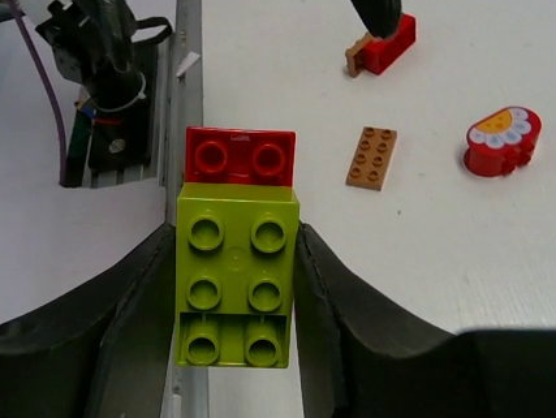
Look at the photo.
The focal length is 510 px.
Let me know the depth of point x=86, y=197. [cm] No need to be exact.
Roughly 53 centimetres from the viewpoint.

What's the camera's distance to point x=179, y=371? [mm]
Point x=179, y=371 sits about 413 millimetres away.

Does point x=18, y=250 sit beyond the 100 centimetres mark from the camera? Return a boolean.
false

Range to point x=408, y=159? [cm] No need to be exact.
That's 47 centimetres.

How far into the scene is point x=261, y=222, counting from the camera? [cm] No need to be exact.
Roughly 13 centimetres.

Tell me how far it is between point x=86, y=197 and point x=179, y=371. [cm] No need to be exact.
That's roughly 22 centimetres.

